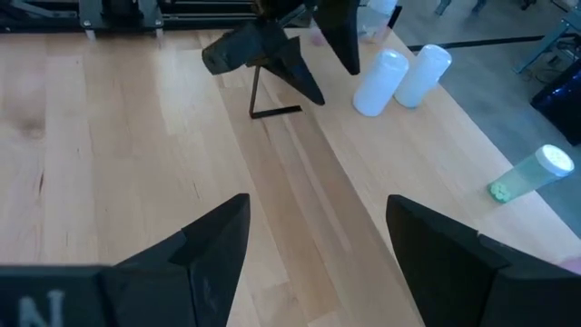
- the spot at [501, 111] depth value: 218.0 centimeters
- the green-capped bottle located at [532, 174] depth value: 25.0 centimeters
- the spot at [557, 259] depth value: 25.7 centimeters
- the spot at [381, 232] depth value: 23.4 centimeters
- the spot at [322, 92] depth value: 31.7 centimeters
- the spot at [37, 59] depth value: 44.4 centimeters
